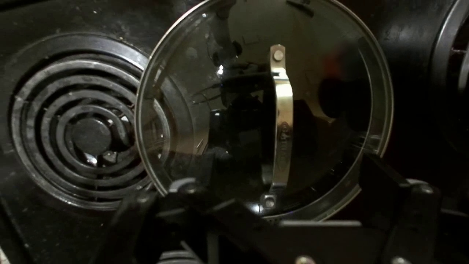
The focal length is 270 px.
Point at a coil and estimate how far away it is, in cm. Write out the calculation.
Location: (91, 136)
Endpoints: (72, 54), (85, 207)
Apparent span = √((85 - 72)² + (207 - 54)²) = 154 px
True span ≈ 15.0 cm
Distance from the camera = focal length × true span / apparent span = 270 × 15.0 / 154 = 26.3 cm
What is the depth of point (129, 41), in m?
0.233
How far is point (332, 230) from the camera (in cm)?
9.3
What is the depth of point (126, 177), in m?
0.264
